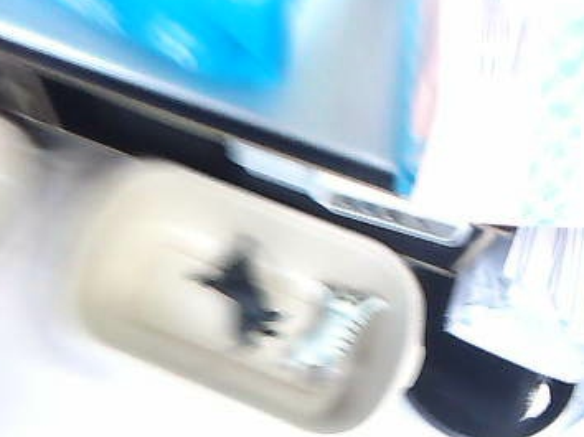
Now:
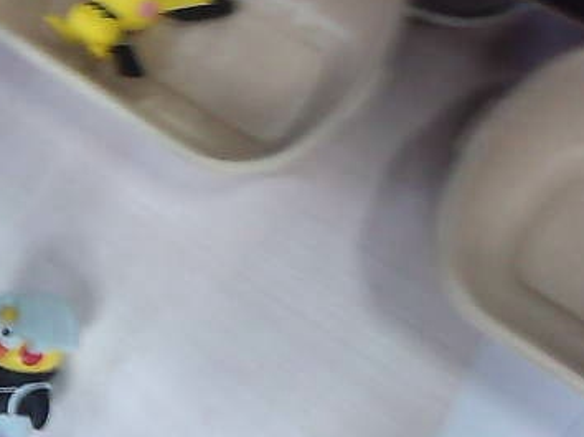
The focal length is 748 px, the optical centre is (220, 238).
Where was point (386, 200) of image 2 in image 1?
[37, 281]
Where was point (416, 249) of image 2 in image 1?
[60, 311]
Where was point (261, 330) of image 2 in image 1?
out of view
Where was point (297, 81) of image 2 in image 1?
out of view
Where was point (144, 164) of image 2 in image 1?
out of view
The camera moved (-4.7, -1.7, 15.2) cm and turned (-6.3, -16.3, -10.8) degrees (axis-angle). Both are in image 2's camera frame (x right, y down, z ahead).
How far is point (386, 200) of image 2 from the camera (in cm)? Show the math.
Same point in image 1: (37, 281)
Lens distortion: small
Corrected for the turn = (37, 281) rotated by (6.3, 16.3, 10.8) degrees = (255, 184)
Disparity in x = 255 − 386 = -131 px
Pixels from centre = 255 − 220 = 35 px
Depth = (focal length × move right − pixels from centre × move ahead) ÷ disparity = (748 × (-4.7) − 35 × 15.2) ÷ (-131) = (-3515.6 − 532) ÷ (-131) = -4047.6 ÷ (-131) = 30.9 cm
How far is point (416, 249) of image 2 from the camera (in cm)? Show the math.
Same point in image 1: (60, 311)
Lens distortion: small
Corrected for the turn = (60, 311) rotated by (6.3, 16.3, 10.8) degrees = (272, 217)
Disparity in x = 272 − 416 = -144 px
Pixels from centre = 272 − 220 = 52 px
Depth = (focal length × move right − pixels from centre × move ahead) ÷ disparity = (748 × (-4.7) − 52 × 15.2) ÷ (-144) = (-3515.6 − 790.4) ÷ (-144) = -4306 ÷ (-144) = 29.9 cm
